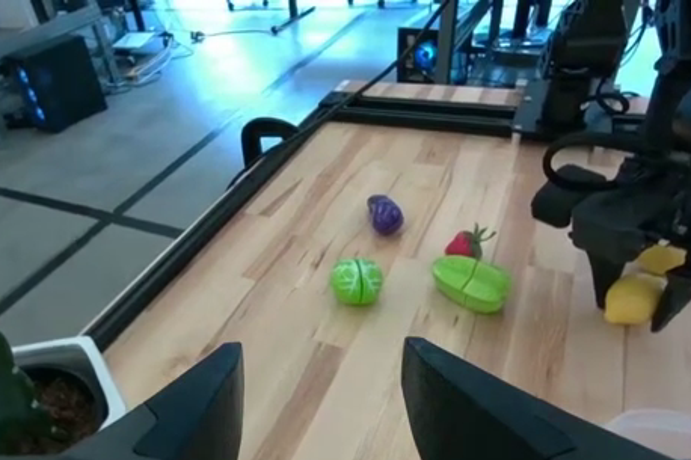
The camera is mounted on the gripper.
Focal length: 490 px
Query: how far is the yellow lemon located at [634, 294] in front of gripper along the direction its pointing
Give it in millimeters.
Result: Roughly 281 mm.
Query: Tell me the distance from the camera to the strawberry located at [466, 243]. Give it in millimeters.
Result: Its depth is about 513 mm.
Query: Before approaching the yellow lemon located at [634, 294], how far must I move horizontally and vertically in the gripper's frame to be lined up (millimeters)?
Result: It's 290 mm to the right and 98 mm down.
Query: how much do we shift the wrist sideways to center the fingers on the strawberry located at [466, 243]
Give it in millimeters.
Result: Probably 190 mm to the right.
